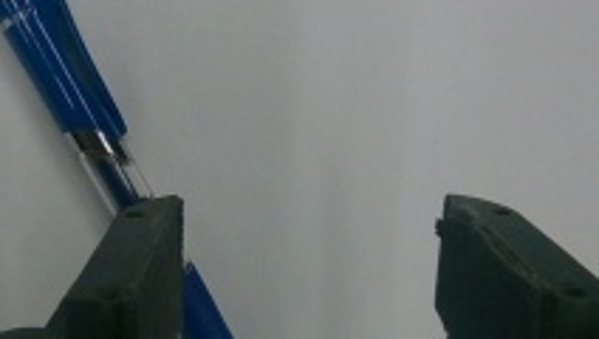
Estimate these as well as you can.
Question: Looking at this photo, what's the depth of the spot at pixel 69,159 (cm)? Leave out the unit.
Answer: 14.1

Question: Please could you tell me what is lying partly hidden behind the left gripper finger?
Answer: A blue pen is lying partly hidden behind the left gripper finger.

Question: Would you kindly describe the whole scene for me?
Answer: A blue pen with a clear section and a shiny silver-coloured band lies diagonally on the left side of a plain, pale surface. Two dark gripper fingers reach in from the bottom left and bottom right, with an open gap between them. The rest of the view is empty.

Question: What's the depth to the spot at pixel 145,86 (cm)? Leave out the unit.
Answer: 15.1

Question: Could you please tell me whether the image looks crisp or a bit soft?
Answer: The image looks a bit soft and grainy, with fairly dim, even lighting.

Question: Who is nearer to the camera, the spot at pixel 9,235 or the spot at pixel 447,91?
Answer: spot at pixel 9,235

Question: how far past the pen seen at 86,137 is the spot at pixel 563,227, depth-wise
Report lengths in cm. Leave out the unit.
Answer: 9.5

